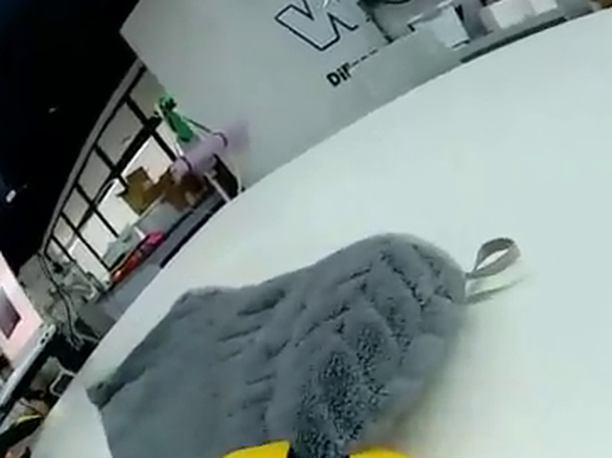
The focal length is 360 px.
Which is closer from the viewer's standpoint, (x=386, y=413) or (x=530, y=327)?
(x=386, y=413)

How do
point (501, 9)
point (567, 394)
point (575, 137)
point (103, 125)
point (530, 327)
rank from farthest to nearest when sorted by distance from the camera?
point (103, 125), point (501, 9), point (575, 137), point (530, 327), point (567, 394)

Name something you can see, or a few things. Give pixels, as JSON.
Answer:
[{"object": "towel", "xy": [283, 354]}]

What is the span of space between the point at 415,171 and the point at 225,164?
9.409ft

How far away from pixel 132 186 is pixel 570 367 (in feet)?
10.591

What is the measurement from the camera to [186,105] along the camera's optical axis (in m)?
2.835

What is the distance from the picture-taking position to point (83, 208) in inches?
200.90

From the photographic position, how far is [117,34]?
9.074 ft

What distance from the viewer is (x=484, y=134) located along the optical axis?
34.2cm

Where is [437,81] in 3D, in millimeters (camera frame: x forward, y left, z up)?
(796, -320, 377)

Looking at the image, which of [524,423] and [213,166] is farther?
[213,166]

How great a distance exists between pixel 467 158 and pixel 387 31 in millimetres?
2357

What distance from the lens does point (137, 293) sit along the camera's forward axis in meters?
2.534

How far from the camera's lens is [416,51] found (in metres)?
1.342

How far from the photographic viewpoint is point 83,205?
199.39 inches

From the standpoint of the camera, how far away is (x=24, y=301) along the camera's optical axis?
66.0 cm

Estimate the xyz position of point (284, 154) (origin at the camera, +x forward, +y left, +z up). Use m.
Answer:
(2.906, 0.176, 0.618)

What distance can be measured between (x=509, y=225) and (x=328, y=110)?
265.0 cm
